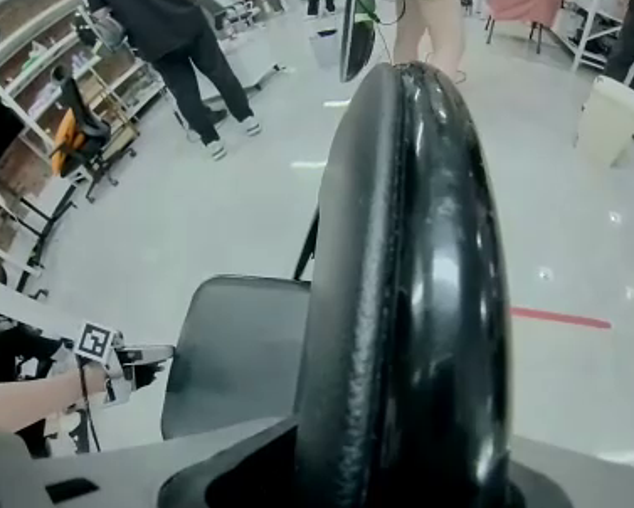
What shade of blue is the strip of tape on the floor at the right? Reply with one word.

Red

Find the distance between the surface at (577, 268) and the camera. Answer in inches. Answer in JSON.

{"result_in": 26.0}

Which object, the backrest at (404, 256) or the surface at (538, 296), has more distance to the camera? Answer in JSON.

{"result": "surface at (538, 296)"}

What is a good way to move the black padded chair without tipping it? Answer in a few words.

Grip its backrest firmly and move slowly.

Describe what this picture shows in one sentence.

A close view of a glossy black chair in a room with a pale shiny floor, with people standing in the background, shelves on the left and someone's arm beside a device bearing a square black-and-white marker.

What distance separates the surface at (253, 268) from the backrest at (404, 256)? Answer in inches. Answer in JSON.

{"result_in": 41.7}

